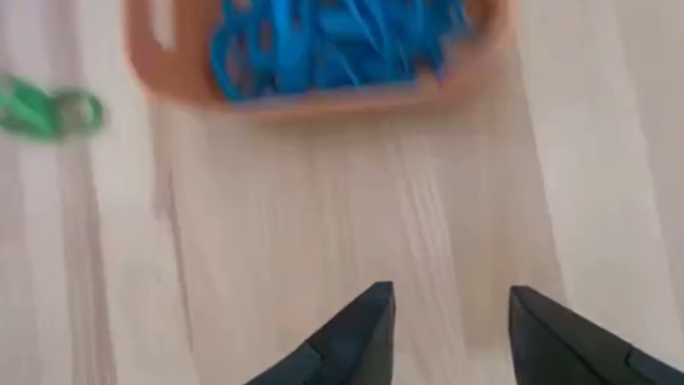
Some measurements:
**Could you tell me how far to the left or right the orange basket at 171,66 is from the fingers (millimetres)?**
118mm to the left

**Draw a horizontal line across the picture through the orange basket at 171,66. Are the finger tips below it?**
yes

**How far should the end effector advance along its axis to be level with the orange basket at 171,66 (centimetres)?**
approximately 12.4cm

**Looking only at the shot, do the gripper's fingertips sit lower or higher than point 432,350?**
higher

